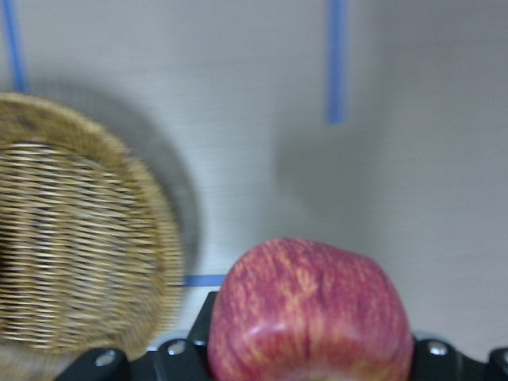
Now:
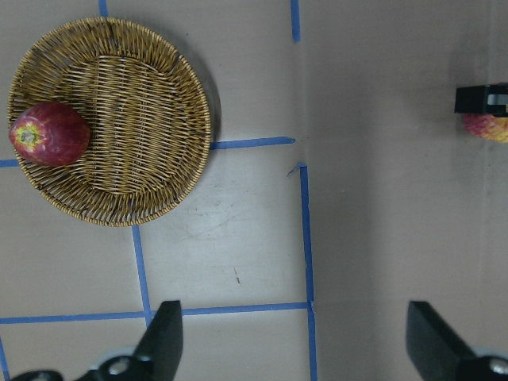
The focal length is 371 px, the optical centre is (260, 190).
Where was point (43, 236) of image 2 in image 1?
out of view
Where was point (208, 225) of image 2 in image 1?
out of view
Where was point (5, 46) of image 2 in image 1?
out of view
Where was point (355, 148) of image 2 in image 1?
hidden
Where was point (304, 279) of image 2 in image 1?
out of view
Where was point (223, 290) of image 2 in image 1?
out of view
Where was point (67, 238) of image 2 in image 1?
out of view
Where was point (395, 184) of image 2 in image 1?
hidden
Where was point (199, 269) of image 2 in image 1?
out of view
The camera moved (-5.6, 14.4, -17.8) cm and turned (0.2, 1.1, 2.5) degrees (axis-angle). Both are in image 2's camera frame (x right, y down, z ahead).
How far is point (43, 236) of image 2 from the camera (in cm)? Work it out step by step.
In image 1: out of view, so can't triangulate
Depth by eye: about 52.8 cm
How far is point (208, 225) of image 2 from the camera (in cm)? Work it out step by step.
In image 1: out of view, so can't triangulate
Depth by eye: about 51.9 cm
